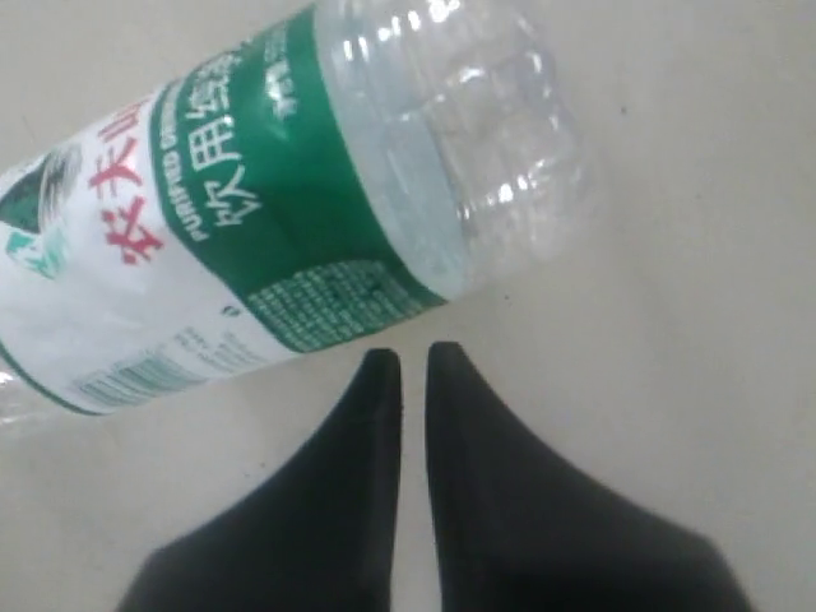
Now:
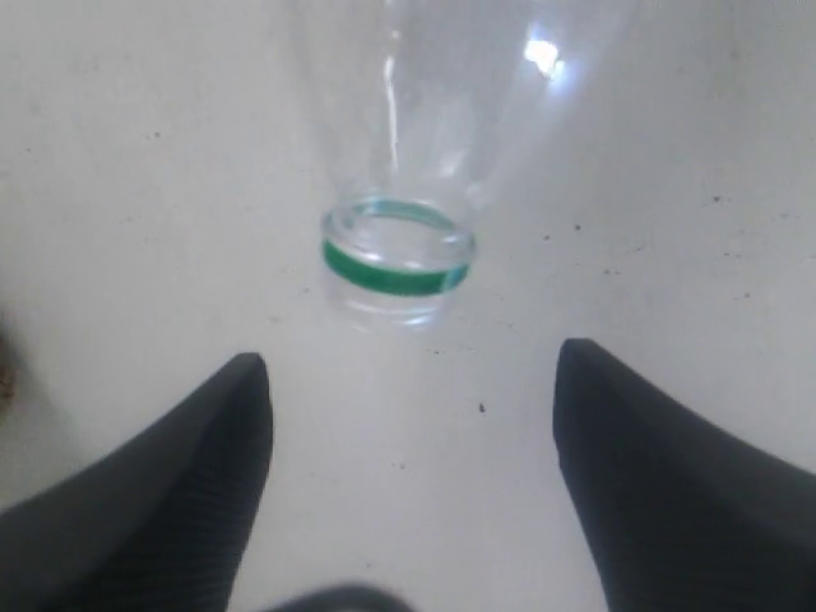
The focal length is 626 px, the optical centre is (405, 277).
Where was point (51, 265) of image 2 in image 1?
out of view
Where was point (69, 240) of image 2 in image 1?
out of view
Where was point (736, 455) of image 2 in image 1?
on the gripper
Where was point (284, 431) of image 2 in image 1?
out of view
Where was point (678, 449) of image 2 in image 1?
on the gripper
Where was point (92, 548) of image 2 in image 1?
on the gripper
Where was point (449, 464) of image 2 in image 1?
out of view
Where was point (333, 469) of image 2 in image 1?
out of view
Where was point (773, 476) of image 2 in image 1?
on the gripper
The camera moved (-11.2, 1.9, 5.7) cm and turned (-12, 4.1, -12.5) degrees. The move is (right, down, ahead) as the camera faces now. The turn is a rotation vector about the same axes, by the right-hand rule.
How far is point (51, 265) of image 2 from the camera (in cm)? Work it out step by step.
In image 1: out of view, so can't triangulate
Depth by eye ≈ 20.2 cm
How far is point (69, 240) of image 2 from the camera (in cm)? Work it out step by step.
In image 1: out of view, so can't triangulate
Depth by eye ≈ 19.6 cm
